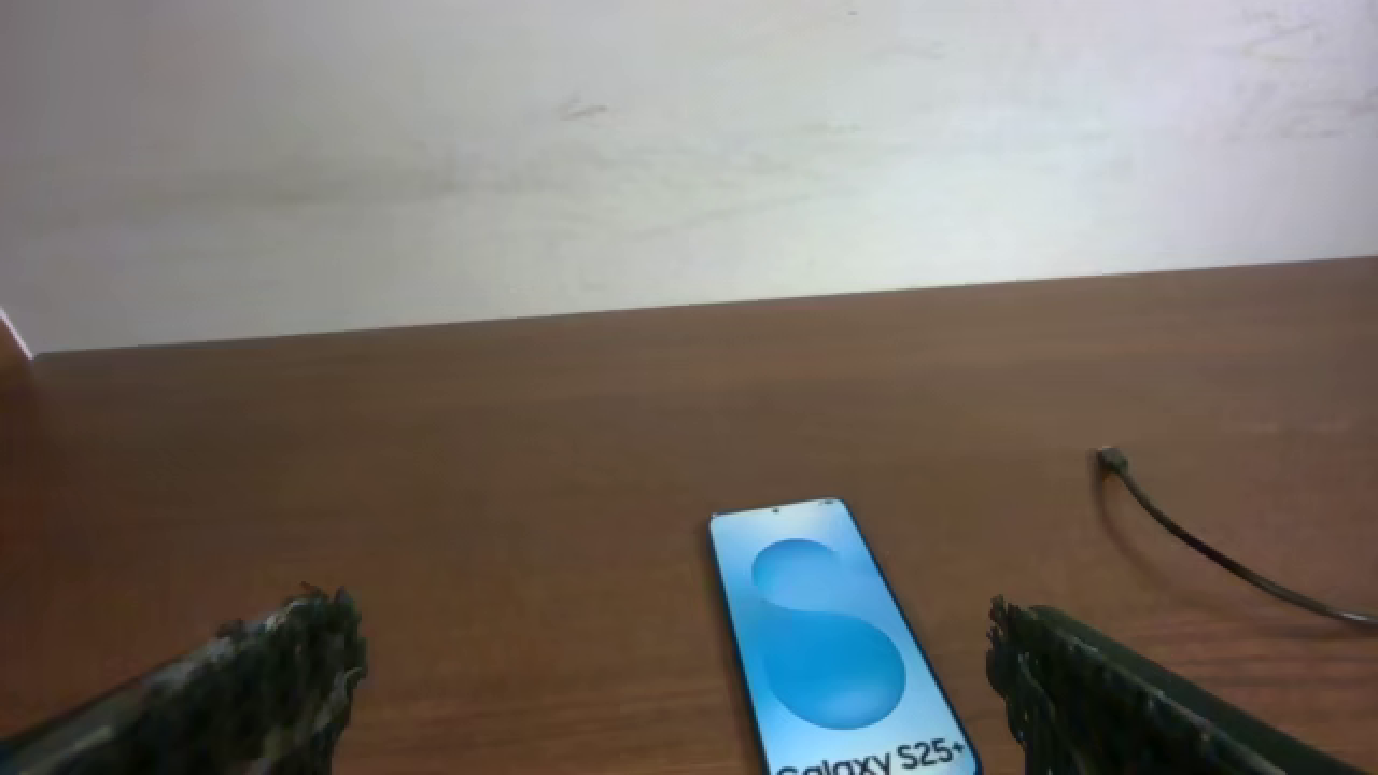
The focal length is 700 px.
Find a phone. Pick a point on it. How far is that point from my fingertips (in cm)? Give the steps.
Where the fingertips would meet: at (682, 636), depth ≈ 9.5 cm
Phone: at (853, 713), depth ≈ 26.5 cm
Ahead = object depth - fingertip depth = 26.5 - 9.5 = 17.0 cm
Right of the fingertips ≈ 6.3 cm
Down from the fingertips ≈ 9.0 cm
Distance = sqrt(ahead^2 + right^2 + down^2) = sqrt(17.0^2 + 6.3^2 + 9.0^2) = 20.2 cm
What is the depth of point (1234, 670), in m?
0.279
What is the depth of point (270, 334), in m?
0.622
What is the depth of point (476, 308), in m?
0.618
